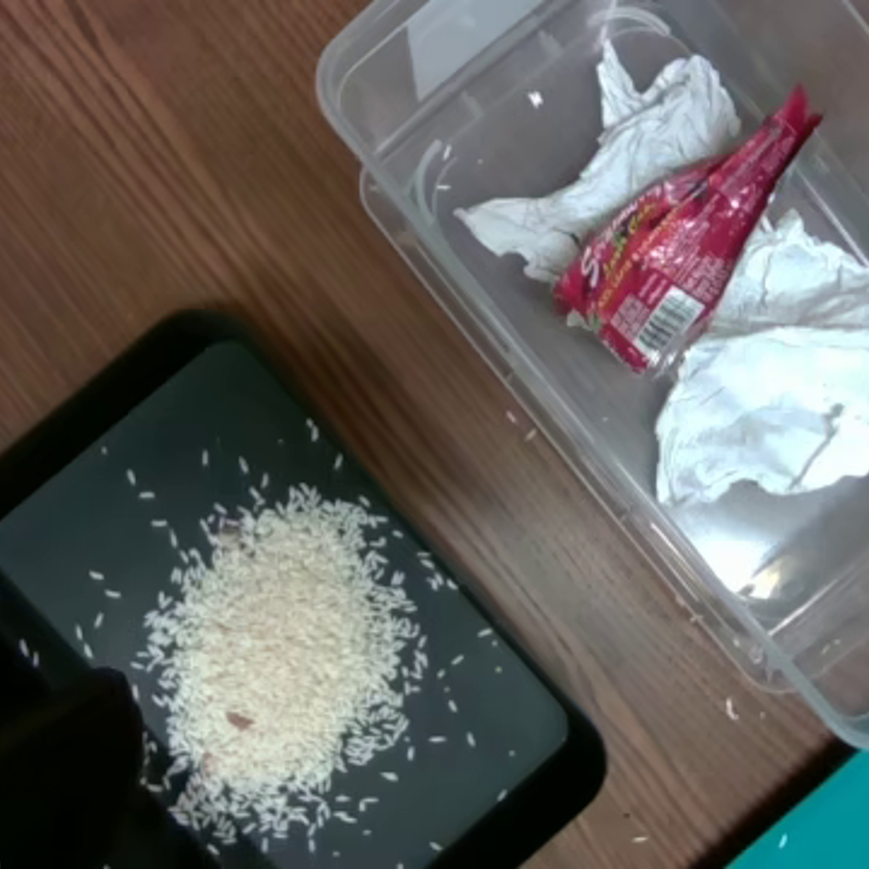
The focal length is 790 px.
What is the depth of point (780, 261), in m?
0.357
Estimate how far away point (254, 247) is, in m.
0.355
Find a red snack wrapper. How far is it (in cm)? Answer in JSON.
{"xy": [645, 281], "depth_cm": 34.5}
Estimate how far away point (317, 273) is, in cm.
35.8
